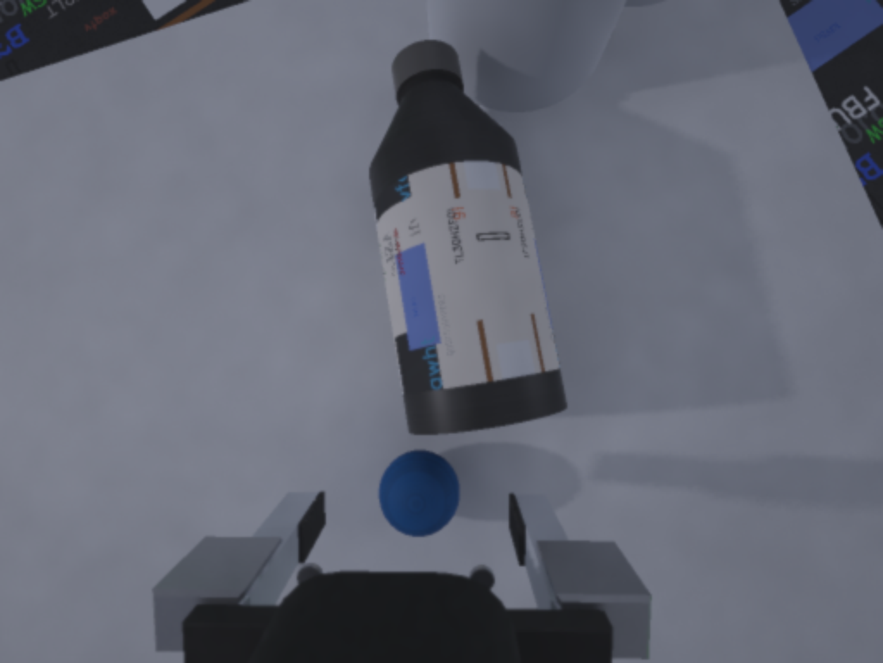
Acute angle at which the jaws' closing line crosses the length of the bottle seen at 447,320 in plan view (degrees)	80°
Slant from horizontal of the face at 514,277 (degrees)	33°
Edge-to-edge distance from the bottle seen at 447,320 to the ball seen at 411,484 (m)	0.01 m
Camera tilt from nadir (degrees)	6°
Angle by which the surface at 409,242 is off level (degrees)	34°
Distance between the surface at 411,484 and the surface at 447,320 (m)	0.07 m
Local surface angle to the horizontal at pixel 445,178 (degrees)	2°
